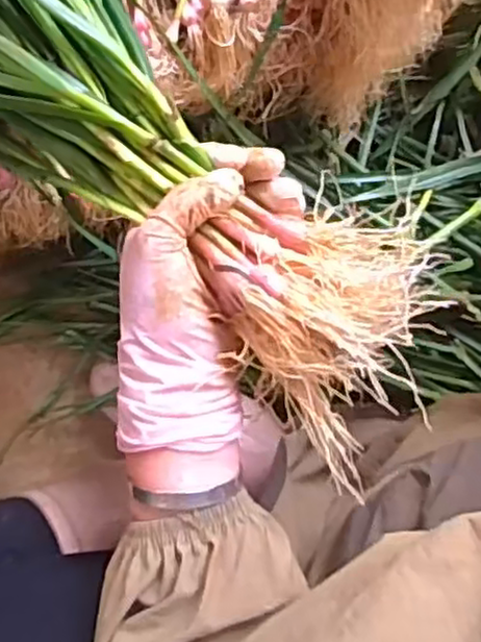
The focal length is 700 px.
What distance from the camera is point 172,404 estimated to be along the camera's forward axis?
0.387 meters

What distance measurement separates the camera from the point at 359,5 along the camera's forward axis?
1.694ft

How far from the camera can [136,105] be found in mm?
389

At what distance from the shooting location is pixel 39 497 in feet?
1.591

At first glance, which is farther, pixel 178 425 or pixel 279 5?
pixel 279 5

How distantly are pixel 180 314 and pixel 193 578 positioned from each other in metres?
0.125

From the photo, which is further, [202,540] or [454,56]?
[454,56]

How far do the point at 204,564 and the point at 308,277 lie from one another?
0.149 m

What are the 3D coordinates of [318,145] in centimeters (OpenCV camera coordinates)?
(6.8, -15.7, 62.4)

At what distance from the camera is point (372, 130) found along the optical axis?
0.664 meters

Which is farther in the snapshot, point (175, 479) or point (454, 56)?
point (454, 56)

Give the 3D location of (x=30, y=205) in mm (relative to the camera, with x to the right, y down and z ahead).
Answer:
(-176, -95, 568)

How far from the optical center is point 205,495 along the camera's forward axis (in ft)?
1.316

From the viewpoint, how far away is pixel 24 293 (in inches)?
29.00

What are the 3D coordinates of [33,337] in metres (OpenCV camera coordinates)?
(-0.223, 0.015, 0.758)

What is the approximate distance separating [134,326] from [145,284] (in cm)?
2.5

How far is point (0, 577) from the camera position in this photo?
17.76 inches

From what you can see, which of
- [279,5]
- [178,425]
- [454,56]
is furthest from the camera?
[454,56]

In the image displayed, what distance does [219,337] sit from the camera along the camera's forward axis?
394 mm

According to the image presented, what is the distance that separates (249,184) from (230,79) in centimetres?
18.5

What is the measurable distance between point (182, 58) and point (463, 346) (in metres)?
0.316

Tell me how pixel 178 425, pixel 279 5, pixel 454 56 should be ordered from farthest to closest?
pixel 454 56 → pixel 279 5 → pixel 178 425

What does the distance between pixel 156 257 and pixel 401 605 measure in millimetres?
181
